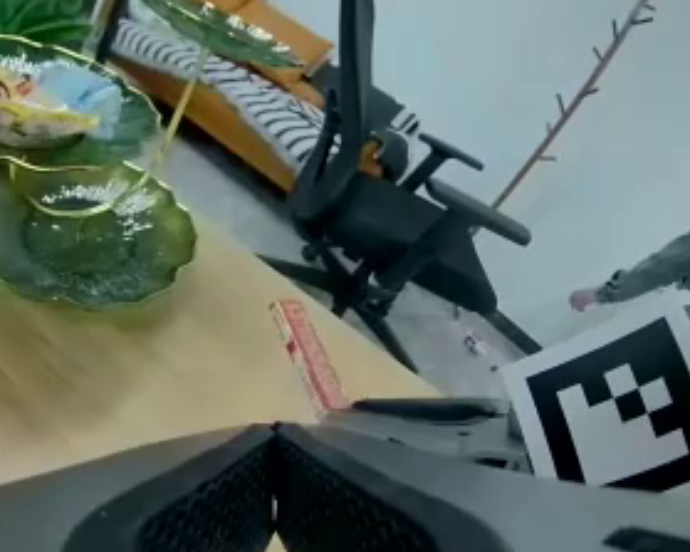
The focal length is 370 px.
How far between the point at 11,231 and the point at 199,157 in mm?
1484

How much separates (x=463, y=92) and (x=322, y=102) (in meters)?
0.70

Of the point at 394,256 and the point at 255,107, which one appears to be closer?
the point at 394,256

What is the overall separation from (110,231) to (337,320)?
310mm

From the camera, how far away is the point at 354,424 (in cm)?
19.8

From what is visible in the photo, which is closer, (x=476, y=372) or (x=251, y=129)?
(x=251, y=129)

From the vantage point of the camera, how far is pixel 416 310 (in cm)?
176.0

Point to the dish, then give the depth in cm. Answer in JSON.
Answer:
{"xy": [72, 241], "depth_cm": 32.1}

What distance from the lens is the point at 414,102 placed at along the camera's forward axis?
1.80m

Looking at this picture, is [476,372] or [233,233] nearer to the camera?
[233,233]

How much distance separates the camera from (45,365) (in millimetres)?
235

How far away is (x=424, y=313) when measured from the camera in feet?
5.84

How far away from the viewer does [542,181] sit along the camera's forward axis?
173.2 centimetres

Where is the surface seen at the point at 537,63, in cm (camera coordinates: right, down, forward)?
(93.8, -95.7, 154.0)

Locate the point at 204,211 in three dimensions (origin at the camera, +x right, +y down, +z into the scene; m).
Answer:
(-0.532, -0.242, 1.334)

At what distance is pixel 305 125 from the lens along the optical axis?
1.46m

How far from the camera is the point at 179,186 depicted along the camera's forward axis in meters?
1.36

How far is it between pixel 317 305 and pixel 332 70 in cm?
168.0
